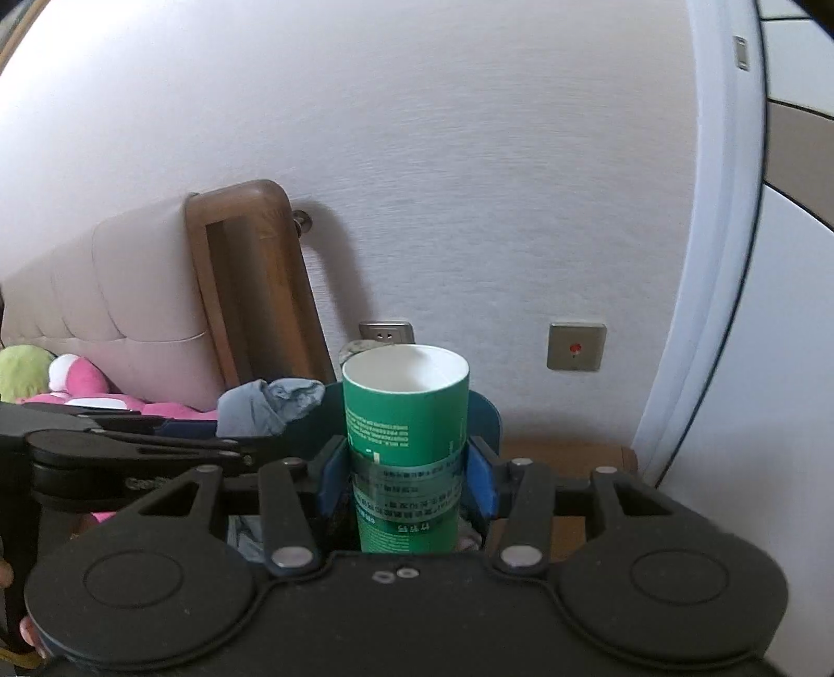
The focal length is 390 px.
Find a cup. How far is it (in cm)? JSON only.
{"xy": [407, 443], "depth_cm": 10.5}
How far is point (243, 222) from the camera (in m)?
0.456
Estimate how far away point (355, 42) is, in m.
0.330
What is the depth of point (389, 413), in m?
0.103
